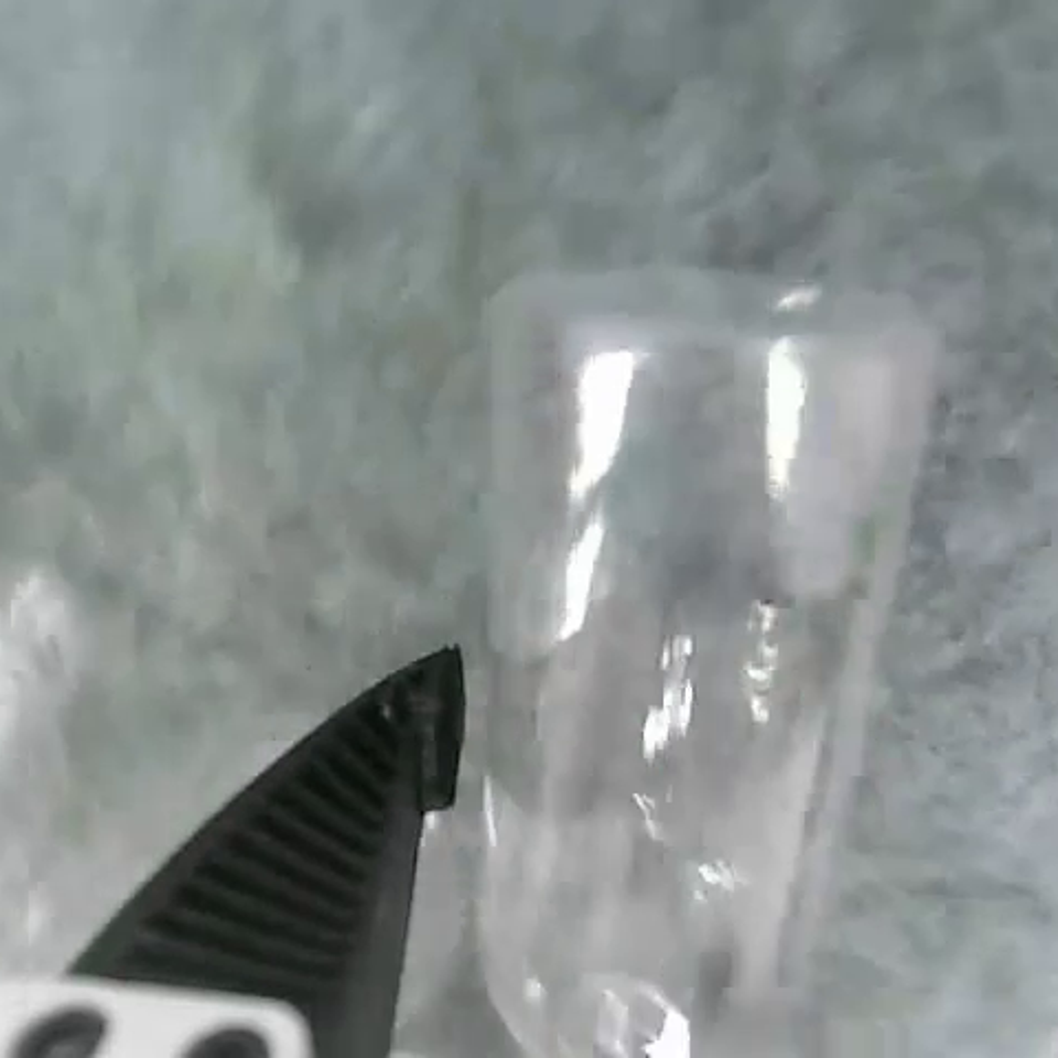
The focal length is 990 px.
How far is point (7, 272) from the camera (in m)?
0.121
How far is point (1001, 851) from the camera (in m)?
0.148
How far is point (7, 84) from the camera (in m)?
0.114
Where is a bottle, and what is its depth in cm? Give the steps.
Position in the image: (706, 435)
Edge pixels: (492, 662), (869, 669)
Apparent size = sqrt((869 - 492)**2 + (669 - 662)**2) = 377 px
True size ~ 5.2 cm
Depth = focal length * true size / apparent size = 990 * 5.2 / 377 = 13.7 cm
